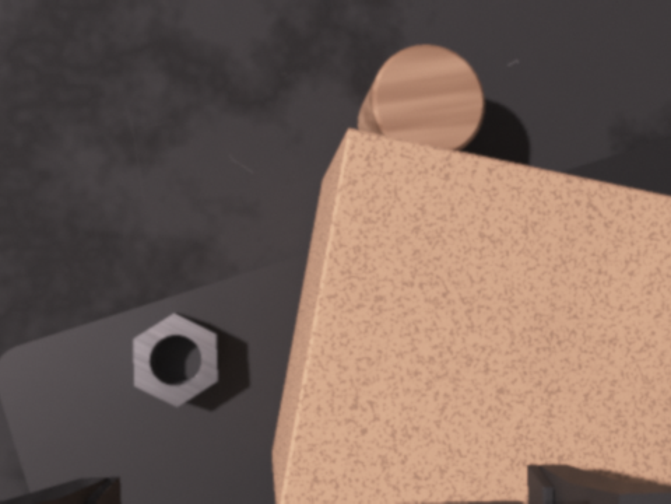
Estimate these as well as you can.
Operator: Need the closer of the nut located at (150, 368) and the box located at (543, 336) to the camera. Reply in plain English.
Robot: That's the box.
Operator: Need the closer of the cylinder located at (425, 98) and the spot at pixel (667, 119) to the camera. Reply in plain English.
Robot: That's the cylinder located at (425, 98).
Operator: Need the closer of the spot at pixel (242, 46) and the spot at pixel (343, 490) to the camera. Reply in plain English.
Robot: That's the spot at pixel (343, 490).
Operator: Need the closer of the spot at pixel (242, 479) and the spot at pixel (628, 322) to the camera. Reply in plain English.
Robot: That's the spot at pixel (628, 322).
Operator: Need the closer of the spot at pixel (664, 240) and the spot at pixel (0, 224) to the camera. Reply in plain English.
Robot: That's the spot at pixel (664, 240).
